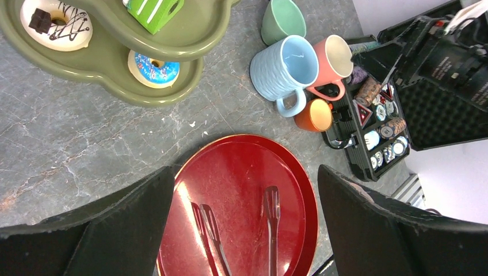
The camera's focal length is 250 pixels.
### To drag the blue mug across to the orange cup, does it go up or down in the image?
down

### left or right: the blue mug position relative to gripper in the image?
right

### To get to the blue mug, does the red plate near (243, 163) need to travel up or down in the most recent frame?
up

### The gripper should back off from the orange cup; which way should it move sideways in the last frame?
left

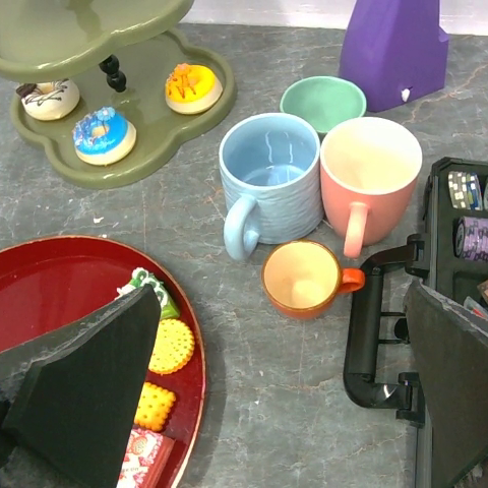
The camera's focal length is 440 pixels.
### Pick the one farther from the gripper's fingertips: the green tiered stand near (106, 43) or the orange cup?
the green tiered stand

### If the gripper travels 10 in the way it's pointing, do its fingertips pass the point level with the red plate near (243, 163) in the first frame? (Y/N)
Y

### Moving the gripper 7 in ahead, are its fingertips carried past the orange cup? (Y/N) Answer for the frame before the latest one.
N

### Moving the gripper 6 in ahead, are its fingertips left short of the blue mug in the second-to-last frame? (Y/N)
Y

